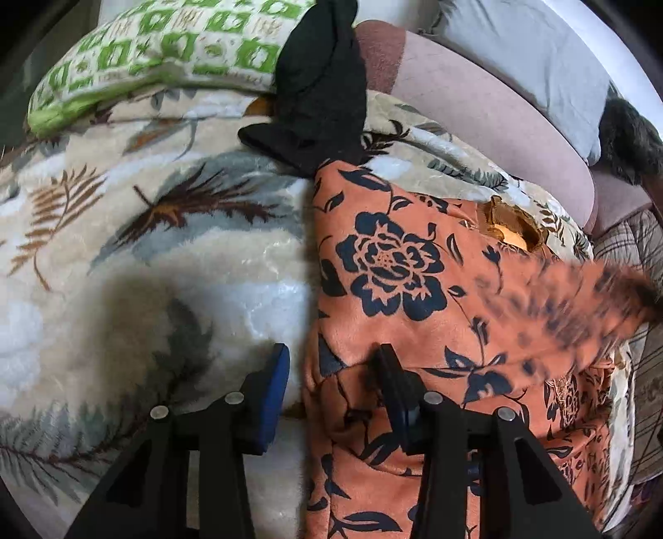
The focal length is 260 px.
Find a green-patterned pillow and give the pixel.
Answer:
(165, 45)

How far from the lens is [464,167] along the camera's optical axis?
305mm

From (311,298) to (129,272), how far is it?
10.5cm

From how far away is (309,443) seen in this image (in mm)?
106

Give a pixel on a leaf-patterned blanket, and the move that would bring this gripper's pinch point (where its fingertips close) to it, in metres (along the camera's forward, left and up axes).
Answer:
(145, 257), offset (-0.020, 0.100, 0.049)

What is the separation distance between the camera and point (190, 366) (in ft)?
0.340

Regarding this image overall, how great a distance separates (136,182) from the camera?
0.482ft

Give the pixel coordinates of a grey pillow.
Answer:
(538,49)

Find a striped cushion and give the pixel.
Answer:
(639,262)

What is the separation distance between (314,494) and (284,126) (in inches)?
10.92

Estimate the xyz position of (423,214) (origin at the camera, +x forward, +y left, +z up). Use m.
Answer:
(0.177, -0.070, 0.052)

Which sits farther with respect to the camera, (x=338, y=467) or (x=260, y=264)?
(x=260, y=264)

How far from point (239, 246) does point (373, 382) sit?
0.341 feet

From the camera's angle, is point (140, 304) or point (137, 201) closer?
point (140, 304)

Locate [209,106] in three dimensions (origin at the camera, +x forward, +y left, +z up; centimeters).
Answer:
(21.2, 13.7, 20.2)

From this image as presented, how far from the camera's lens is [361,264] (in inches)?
5.39

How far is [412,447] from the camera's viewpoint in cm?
6.2

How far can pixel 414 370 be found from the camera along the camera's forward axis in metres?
0.113

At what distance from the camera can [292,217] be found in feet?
0.575

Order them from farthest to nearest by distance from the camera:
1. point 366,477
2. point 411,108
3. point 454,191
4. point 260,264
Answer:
point 411,108
point 454,191
point 260,264
point 366,477

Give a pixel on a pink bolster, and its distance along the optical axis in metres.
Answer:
(476, 111), 0.317 metres

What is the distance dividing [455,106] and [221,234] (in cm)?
42.7

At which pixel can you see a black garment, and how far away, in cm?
[319, 86], 20.6 cm
